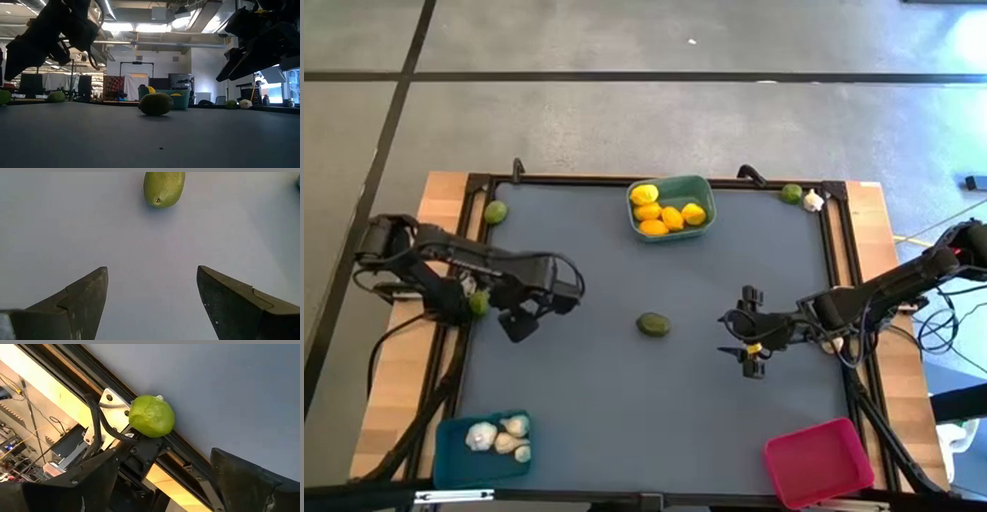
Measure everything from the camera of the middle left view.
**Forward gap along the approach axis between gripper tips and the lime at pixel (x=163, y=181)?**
12cm

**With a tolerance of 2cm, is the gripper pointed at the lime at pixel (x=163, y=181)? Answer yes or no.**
No

